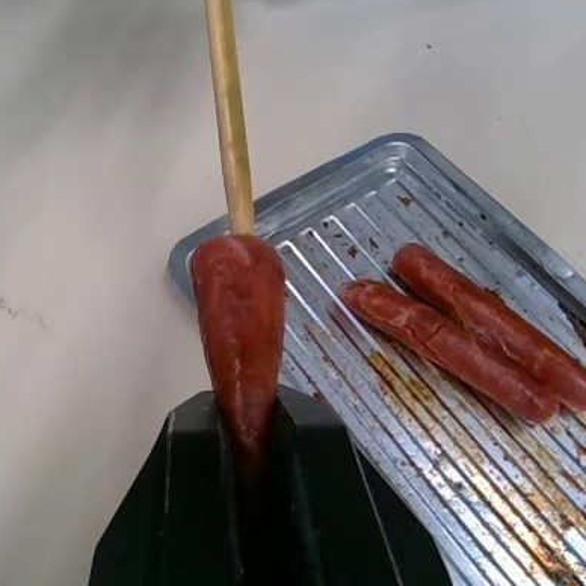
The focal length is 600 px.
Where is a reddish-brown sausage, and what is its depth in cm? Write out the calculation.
Pixel: (239, 272)
Opposite edges: (205, 350), (281, 345)
Size in pixels = sqrt((281 - 205)^2 + (350 - 345)^2) = 76 px
True size ≈ 1.2 cm
Depth = focal length * true size / size in pixels = 600 * 1.2 / 76 = 9.5 cm
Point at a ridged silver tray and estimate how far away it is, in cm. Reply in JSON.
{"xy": [567, 523], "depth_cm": 21.1}
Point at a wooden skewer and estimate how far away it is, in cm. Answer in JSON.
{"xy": [228, 70], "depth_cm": 11.0}
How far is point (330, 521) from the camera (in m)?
0.061
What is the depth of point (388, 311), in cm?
23.0
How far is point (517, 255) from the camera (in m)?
0.253
